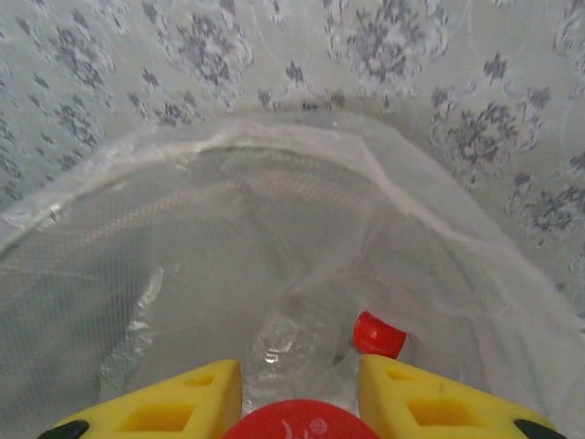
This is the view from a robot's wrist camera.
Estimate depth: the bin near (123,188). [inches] 8.6 in
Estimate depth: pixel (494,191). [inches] 11.0 in
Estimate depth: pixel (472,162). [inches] 10.5 in
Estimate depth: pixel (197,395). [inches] 2.8 in
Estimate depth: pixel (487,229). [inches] 5.1 in
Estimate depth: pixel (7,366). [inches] 8.0 in
